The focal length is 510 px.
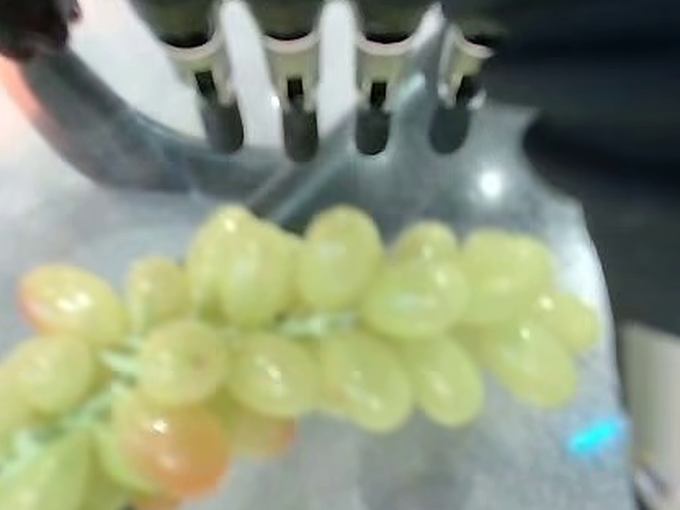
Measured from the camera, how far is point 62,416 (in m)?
0.139

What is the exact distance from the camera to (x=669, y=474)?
8.7cm

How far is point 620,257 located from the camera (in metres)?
0.062

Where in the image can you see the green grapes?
(290,357)

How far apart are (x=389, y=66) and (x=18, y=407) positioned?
13.5 cm

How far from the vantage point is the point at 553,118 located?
6.2 centimetres

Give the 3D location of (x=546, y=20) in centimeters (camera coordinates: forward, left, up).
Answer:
(5.6, -2.2, 2.5)

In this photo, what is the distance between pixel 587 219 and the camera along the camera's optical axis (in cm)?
6.2

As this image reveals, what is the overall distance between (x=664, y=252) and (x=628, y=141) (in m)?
0.013

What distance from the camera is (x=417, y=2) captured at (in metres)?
0.096

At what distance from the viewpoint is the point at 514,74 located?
0.201 feet

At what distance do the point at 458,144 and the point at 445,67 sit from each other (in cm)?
2.2

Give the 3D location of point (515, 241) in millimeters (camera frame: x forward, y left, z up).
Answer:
(155, -53, 4)

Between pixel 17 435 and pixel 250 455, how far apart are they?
0.064m

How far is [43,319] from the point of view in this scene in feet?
0.488
